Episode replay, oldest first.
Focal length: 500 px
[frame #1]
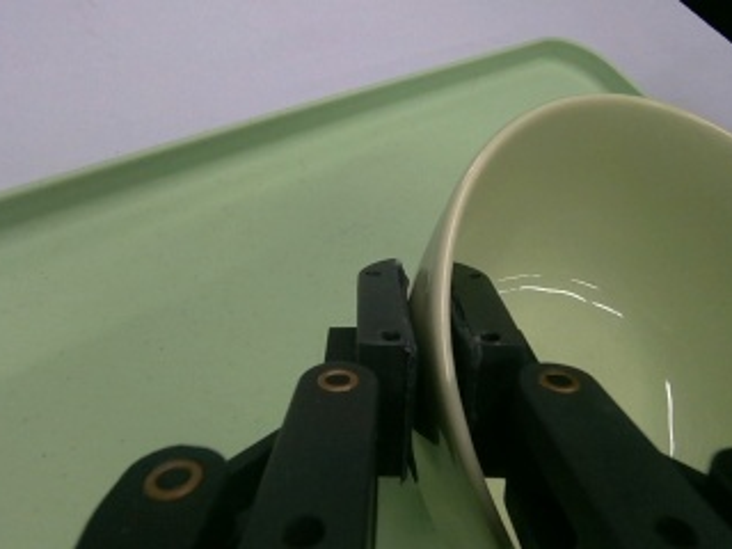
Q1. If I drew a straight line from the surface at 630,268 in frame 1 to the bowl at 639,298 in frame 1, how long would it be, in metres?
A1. 0.010 m

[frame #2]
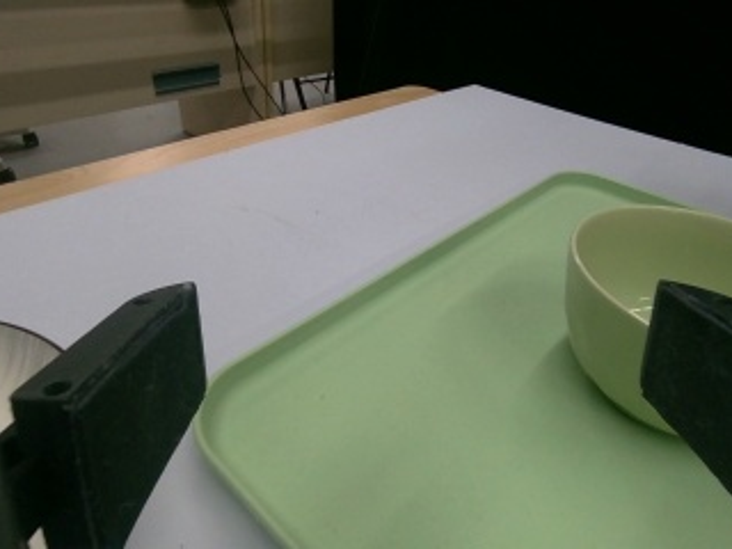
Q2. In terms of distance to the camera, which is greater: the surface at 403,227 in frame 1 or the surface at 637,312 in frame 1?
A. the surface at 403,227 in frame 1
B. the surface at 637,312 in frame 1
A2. A

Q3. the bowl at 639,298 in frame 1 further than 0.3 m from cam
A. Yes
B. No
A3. B

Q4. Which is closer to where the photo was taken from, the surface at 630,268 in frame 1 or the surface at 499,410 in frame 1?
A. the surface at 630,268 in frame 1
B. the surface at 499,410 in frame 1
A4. B

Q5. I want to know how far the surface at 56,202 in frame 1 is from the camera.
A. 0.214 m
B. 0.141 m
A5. B

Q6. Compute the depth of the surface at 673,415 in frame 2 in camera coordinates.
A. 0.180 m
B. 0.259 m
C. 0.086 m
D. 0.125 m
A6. C

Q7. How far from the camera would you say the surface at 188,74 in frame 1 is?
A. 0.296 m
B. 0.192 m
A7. B

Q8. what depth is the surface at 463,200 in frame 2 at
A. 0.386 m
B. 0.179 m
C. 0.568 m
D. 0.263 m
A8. A

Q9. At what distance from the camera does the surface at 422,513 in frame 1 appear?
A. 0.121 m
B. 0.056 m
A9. A

